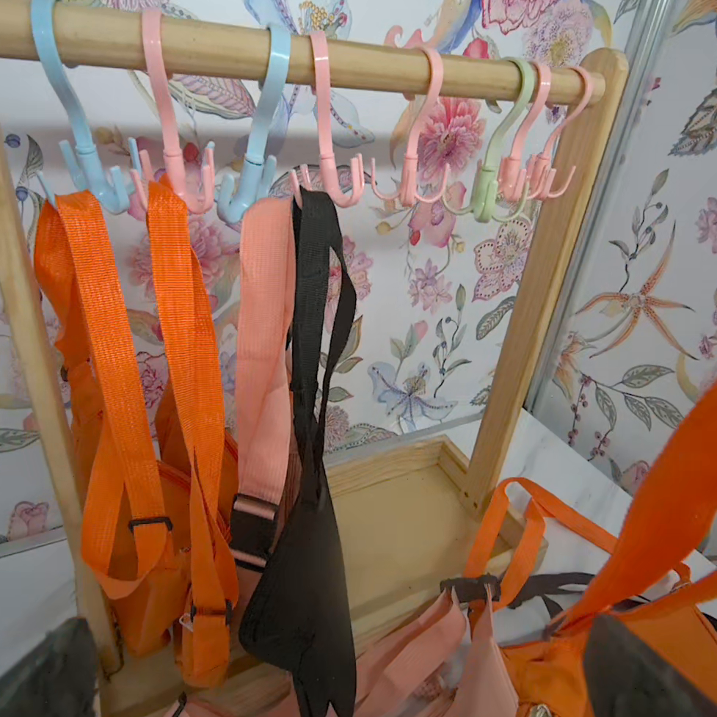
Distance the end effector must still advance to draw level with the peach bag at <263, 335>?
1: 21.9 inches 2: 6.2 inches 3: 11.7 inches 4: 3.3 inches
3: 11.7 inches
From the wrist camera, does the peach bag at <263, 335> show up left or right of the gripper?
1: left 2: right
1: left
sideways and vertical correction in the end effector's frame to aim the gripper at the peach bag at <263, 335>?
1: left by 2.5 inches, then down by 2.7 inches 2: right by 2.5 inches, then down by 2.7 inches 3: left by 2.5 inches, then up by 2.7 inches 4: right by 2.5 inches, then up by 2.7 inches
1: left by 2.5 inches, then down by 2.7 inches
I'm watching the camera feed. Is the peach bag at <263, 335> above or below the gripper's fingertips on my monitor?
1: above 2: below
1: above
